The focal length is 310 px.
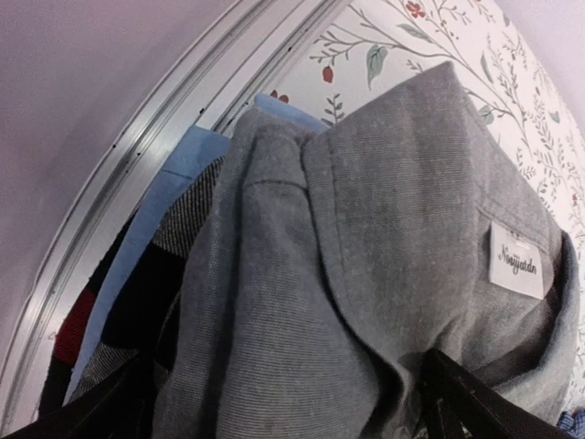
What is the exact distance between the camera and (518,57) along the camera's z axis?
208mm

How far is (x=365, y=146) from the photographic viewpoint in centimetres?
8.7

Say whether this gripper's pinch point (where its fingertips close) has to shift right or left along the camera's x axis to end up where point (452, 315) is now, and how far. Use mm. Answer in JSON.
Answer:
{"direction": "right", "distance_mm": 52}

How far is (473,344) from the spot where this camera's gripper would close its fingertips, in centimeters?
7.5

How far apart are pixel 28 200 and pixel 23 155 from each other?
29 millimetres

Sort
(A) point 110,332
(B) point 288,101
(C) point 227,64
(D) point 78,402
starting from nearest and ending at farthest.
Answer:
(D) point 78,402 < (A) point 110,332 < (B) point 288,101 < (C) point 227,64

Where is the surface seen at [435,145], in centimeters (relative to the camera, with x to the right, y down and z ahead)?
(4.6, -2.2, 9.0)

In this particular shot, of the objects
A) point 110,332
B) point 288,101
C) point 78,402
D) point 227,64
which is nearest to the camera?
point 78,402

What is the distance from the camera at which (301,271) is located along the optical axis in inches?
2.86

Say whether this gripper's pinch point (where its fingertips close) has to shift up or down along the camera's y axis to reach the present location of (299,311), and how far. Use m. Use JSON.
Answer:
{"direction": "up", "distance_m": 0.030}

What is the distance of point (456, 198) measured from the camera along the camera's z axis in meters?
0.088

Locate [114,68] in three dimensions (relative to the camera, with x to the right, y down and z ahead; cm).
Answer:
(-10.9, -9.2, 15.9)

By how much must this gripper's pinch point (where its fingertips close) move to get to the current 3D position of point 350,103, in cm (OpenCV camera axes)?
(3.3, -11.2, 6.5)

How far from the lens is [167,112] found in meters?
0.170

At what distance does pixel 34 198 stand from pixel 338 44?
204 mm

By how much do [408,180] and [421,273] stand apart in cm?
2.8

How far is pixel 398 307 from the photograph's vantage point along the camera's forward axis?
84mm

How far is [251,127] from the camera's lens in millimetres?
86

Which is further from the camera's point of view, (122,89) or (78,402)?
(122,89)

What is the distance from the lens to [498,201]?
11.5 centimetres

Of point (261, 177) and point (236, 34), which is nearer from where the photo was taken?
point (261, 177)

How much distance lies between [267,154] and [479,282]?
0.093 m

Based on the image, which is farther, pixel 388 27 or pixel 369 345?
pixel 388 27

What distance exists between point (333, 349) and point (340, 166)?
0.159ft

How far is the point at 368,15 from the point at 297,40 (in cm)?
5.0

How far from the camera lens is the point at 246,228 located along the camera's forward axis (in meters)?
0.075

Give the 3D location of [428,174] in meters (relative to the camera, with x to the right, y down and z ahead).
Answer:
(0.043, -0.013, 0.089)
